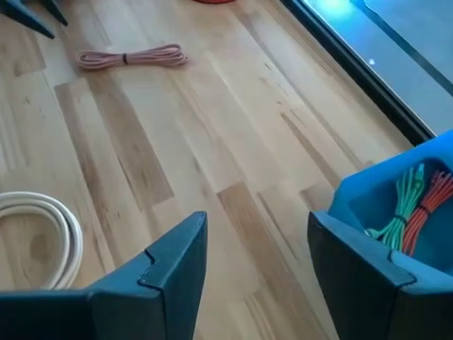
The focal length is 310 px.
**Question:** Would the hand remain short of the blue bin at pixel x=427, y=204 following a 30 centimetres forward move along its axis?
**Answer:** No

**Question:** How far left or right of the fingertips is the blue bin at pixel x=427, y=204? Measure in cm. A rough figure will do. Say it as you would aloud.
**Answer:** Twenty-one centimetres right

